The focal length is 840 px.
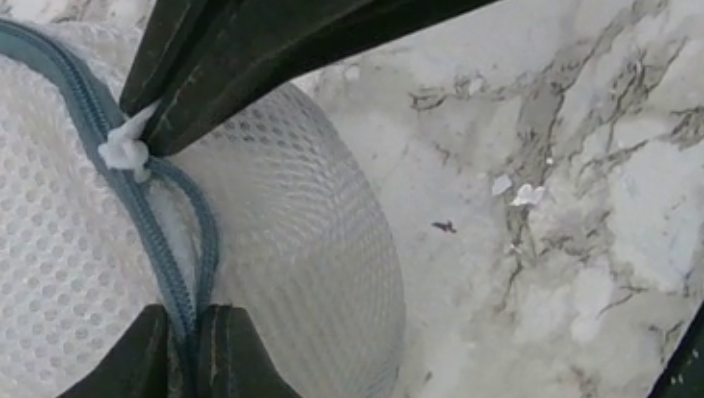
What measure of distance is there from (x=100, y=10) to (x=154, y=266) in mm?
186

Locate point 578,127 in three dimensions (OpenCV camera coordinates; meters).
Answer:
(0.082, -0.026, 0.323)

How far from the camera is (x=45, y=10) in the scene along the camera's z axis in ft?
0.976

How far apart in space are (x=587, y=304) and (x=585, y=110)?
0.235 feet

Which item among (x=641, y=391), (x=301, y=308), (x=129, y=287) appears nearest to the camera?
(x=129, y=287)

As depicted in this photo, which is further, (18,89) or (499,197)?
(499,197)

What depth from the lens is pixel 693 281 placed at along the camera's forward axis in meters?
0.321

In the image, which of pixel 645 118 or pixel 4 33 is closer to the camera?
pixel 4 33

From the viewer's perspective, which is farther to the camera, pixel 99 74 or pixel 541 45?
pixel 541 45

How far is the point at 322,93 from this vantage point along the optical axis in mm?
309

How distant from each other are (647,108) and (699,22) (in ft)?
0.133

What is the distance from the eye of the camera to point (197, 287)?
14.7cm

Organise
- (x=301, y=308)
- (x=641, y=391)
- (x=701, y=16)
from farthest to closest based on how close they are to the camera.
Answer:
(x=701, y=16)
(x=641, y=391)
(x=301, y=308)

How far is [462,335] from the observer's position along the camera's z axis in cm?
30.4

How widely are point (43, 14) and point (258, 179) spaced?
6.64 inches

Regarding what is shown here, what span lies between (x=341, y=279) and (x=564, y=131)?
160 millimetres

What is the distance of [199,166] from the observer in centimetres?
16.2

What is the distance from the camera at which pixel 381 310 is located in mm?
209

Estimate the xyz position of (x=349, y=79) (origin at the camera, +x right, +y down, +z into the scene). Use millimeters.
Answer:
(-2, -44, 312)

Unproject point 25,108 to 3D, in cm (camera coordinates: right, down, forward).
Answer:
(-6.5, -1.8, 15.8)

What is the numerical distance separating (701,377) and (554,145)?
9.8 cm

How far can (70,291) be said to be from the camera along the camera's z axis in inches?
5.89

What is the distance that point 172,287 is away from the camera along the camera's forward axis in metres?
0.142
